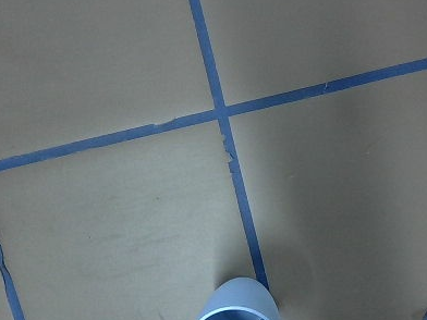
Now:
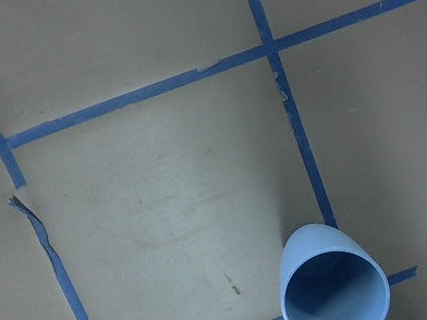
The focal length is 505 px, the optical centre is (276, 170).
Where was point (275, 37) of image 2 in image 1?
[226, 104]
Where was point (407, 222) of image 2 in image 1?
[334, 287]
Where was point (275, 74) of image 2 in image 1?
[223, 137]
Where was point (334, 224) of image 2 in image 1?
[264, 280]
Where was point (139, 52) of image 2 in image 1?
[104, 104]
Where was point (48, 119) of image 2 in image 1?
[17, 153]
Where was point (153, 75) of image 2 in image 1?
[113, 125]
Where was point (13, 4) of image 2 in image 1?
[0, 51]
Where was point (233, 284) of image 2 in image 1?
out of view
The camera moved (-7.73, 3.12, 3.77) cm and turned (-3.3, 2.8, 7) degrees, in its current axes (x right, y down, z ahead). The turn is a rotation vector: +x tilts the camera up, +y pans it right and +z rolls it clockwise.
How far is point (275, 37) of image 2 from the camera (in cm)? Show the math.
In image 1: (226, 104)
Lens distortion: small
Without the rotation = (226, 104) rotated by (3.3, -2.8, -7) degrees = (191, 82)
Parallax in x = 191 − 275 = -84 px
Pixels from centre = 191 − 276 = -85 px
Depth = (focal length × move right − pixels from centre × move ahead) ÷ parallax = (505 × (-7.73) − (-85) × 3.77) ÷ (-84) = (-3903.65 − (-320.45)) ÷ (-84) = -3583.2 ÷ (-84) = 42.7 cm
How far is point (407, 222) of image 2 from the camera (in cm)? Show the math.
In image 1: (334, 287)
Lens distortion: small
Without the rotation = (334, 287) rotated by (3.3, -2.8, -7) degrees = (320, 250)
Parallax in x = 320 − 407 = -87 px
Pixels from centre = 320 − 276 = 44 px
Depth = (focal length × move right − pixels from centre × move ahead) ÷ parallax = (505 × (-7.73) − 44 × 3.77) ÷ (-87) = (-3903.65 − 165.88) ÷ (-87) = -4069.53 ÷ (-87) = 46.8 cm
